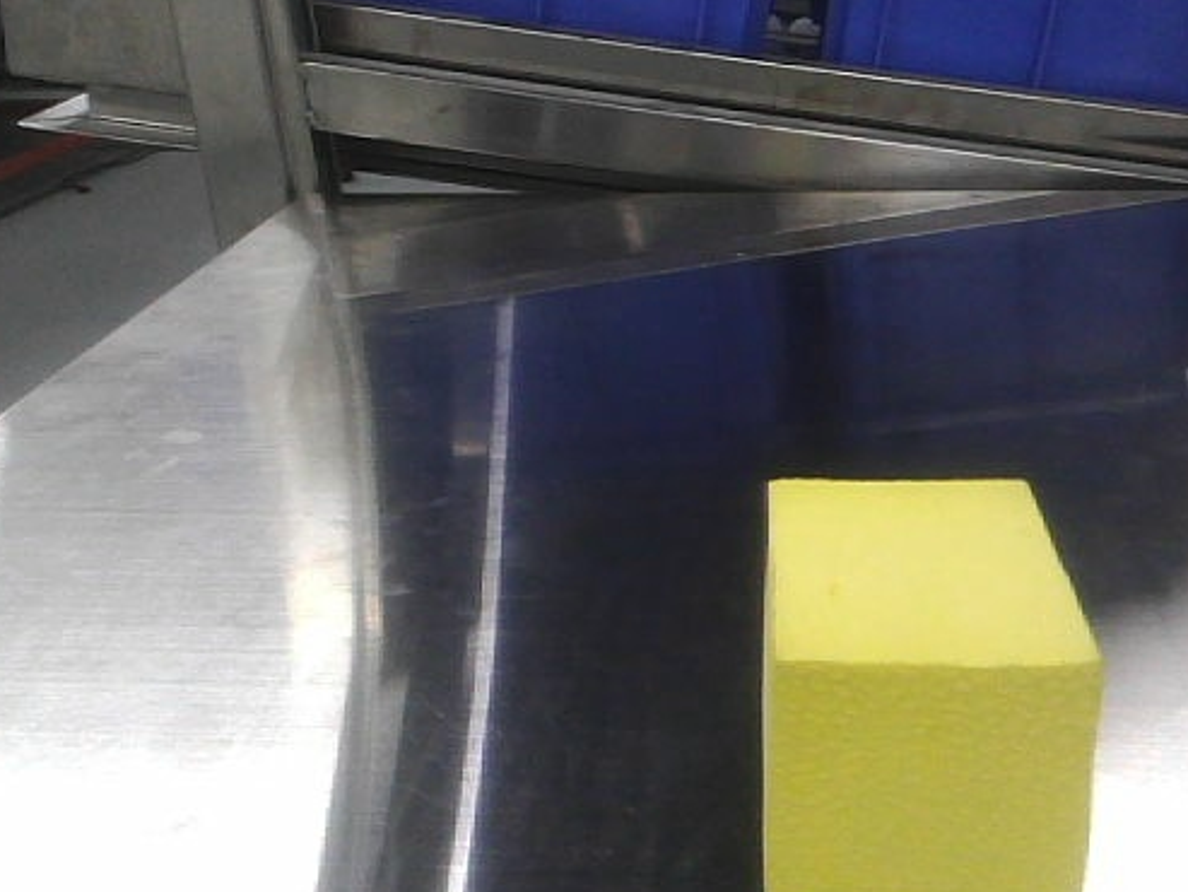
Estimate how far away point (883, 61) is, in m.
0.739
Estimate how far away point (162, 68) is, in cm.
73.0
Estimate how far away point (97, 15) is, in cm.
71.5
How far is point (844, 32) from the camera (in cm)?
74.9
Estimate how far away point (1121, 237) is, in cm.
77.6
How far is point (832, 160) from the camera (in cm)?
69.1
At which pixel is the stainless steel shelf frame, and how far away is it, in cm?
(430, 160), 76.9 cm
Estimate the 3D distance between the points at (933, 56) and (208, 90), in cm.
43.2
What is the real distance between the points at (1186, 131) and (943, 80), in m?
0.151
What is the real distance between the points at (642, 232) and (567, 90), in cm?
9.8
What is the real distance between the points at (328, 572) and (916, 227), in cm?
49.3
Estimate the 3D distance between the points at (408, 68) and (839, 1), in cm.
27.0
